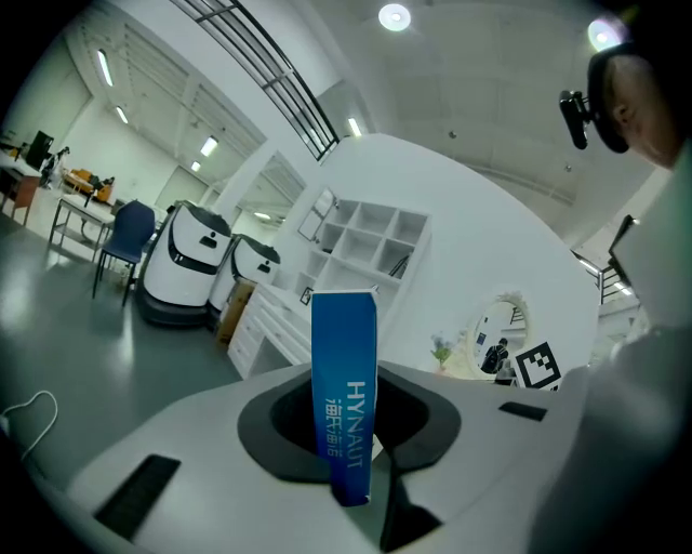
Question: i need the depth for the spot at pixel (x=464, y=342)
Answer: Around 100.1 centimeters.

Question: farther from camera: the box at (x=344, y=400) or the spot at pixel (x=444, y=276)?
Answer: The spot at pixel (x=444, y=276) is more distant.

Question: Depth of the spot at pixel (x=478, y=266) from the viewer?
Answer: 113.4 centimeters from the camera.

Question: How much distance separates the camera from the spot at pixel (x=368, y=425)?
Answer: Depth: 6.7 centimeters.

